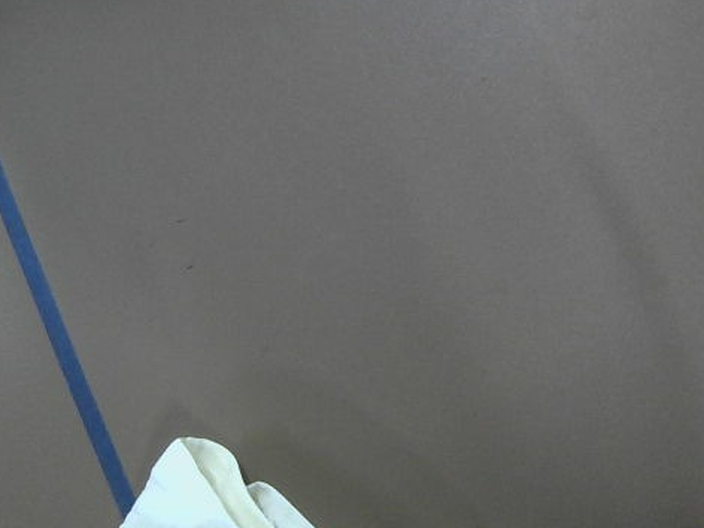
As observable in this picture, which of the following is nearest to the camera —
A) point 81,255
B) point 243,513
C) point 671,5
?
point 671,5

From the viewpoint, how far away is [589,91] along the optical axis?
273 millimetres

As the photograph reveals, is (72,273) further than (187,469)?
Yes

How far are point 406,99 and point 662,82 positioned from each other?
0.332ft

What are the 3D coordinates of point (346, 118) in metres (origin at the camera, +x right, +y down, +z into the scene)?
(-0.002, -0.063, 0.297)

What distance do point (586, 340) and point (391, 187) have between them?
3.97 inches

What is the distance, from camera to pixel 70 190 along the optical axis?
1.079ft

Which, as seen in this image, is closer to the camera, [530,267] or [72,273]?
[530,267]

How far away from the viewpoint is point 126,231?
322mm

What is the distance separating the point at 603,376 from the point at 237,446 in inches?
6.21

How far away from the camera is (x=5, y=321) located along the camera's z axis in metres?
0.34

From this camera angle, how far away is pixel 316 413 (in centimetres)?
29.8

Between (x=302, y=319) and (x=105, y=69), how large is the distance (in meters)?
0.15

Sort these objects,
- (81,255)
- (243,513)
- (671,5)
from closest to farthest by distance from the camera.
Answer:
(671,5) < (243,513) < (81,255)

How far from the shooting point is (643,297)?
0.27 meters

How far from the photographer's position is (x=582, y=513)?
272 mm

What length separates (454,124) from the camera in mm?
286

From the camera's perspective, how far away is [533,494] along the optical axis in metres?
0.28

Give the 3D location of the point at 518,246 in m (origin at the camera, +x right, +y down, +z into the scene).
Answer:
(0.068, -0.007, 0.279)

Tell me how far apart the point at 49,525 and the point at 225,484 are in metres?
0.10

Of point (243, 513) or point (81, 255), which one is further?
point (81, 255)

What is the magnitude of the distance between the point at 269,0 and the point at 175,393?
181 mm

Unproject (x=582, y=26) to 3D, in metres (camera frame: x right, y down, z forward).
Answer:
(0.092, -0.095, 0.274)
